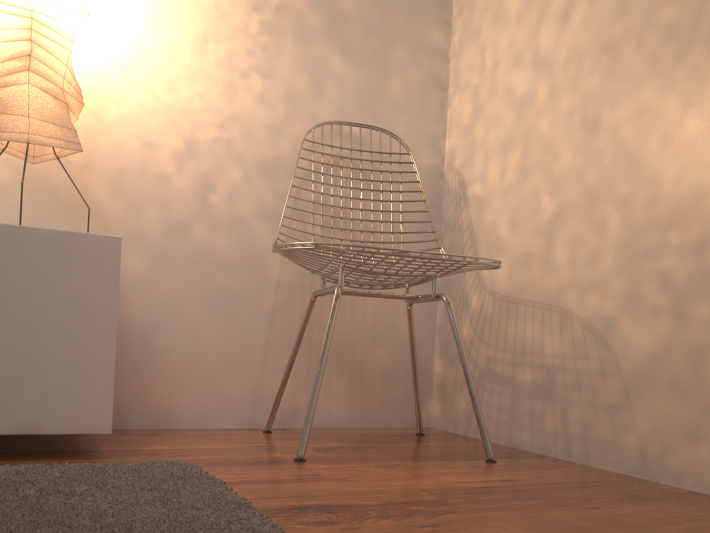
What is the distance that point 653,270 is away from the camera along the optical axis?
4.88 feet

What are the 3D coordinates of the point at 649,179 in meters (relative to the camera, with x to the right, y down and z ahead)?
(0.64, -0.19, 1.53)

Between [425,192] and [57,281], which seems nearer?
[57,281]

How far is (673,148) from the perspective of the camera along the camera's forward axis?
1.49m

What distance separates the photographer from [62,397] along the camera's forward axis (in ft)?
4.28

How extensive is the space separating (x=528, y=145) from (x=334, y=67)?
625 millimetres

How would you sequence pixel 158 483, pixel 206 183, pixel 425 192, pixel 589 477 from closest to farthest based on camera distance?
pixel 158 483, pixel 589 477, pixel 206 183, pixel 425 192

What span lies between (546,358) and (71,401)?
112 cm

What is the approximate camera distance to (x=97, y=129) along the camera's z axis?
1.82 metres

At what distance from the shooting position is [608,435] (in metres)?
1.54

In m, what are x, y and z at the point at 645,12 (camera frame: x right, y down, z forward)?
(0.64, -0.56, 1.61)

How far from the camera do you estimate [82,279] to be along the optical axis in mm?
1343

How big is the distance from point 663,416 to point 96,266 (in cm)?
118

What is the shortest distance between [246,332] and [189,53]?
30.2 inches

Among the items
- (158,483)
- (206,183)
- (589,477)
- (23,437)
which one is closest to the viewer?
(158,483)

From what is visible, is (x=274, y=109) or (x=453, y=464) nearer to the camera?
(x=453, y=464)

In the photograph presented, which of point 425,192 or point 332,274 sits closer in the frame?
point 332,274

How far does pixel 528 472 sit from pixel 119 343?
42.2 inches

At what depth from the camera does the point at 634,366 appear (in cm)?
150

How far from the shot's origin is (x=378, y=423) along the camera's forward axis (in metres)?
2.11

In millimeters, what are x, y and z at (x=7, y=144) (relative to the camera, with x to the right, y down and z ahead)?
(-767, -267, 1569)

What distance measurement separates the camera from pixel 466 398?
2036 millimetres

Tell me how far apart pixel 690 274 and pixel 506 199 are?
2.14ft
